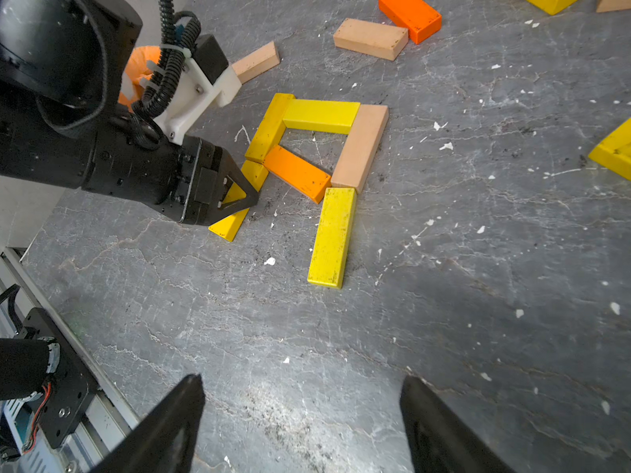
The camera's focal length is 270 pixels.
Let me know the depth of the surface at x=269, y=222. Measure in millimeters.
293

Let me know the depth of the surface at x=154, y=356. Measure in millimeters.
284

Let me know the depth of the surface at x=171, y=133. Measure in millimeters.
212

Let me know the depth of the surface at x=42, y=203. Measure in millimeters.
489

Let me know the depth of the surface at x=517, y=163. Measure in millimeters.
228

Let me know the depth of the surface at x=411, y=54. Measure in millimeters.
305

